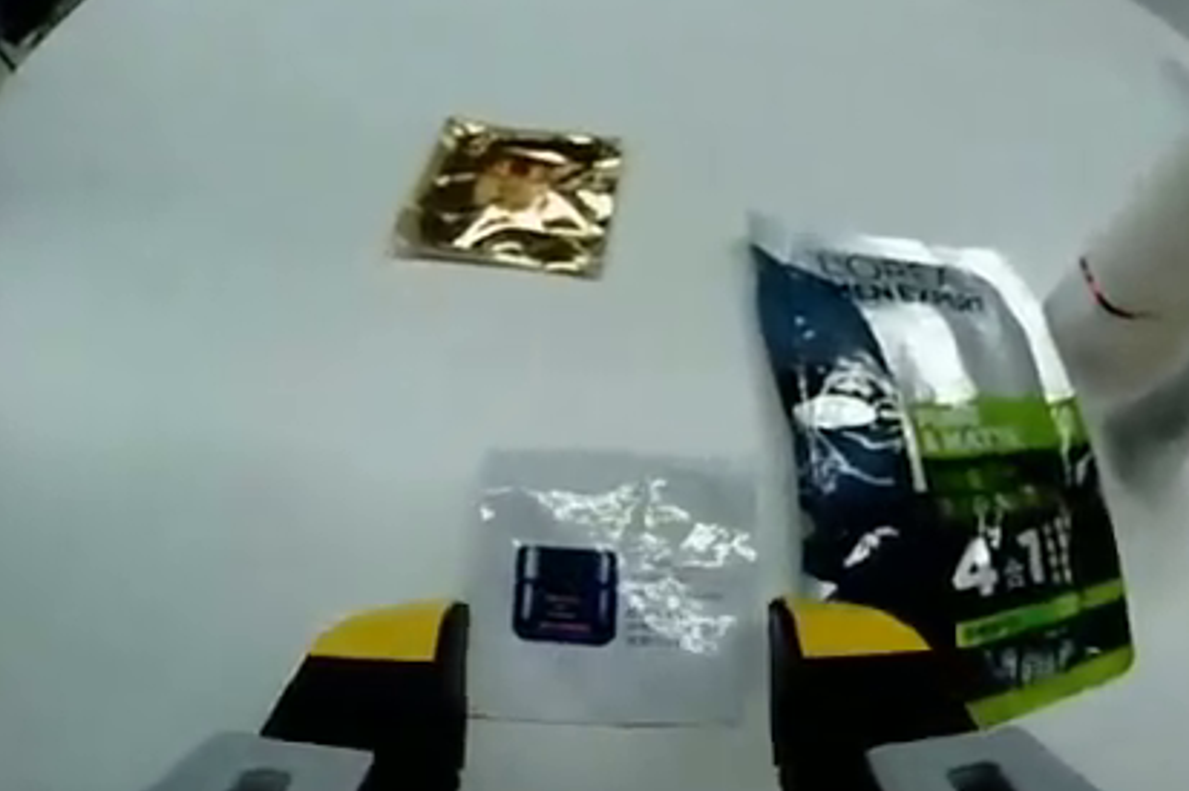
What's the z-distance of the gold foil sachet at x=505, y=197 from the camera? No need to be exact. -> Estimated at 19 cm.
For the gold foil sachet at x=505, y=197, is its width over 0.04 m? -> yes
